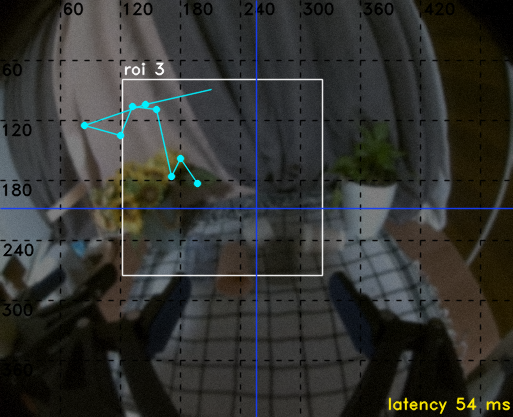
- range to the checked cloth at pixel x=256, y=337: 30.6 cm
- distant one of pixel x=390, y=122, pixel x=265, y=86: Pixel x=265, y=86
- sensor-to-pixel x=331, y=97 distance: 41.5 cm
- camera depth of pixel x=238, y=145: 49.2 cm
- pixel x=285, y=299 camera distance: 36.1 cm
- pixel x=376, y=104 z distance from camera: 34.2 cm
